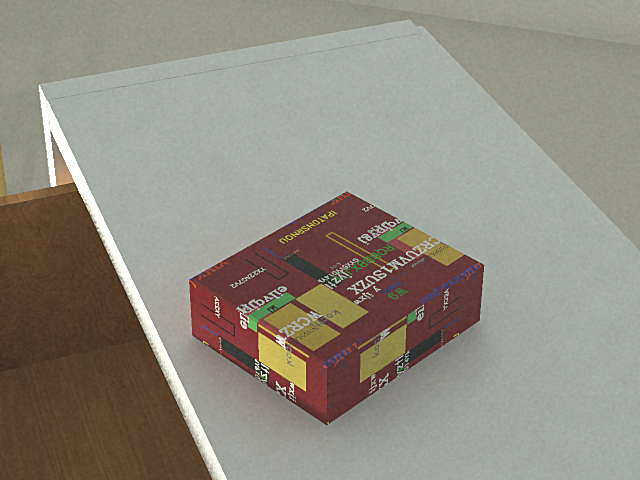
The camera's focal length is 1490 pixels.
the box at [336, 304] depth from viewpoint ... 53.8 centimeters
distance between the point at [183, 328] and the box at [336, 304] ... 6.8 centimeters
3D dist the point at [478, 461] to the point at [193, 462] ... 23.7 centimeters
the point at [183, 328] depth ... 57.2 centimeters
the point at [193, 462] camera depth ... 71.6 centimeters
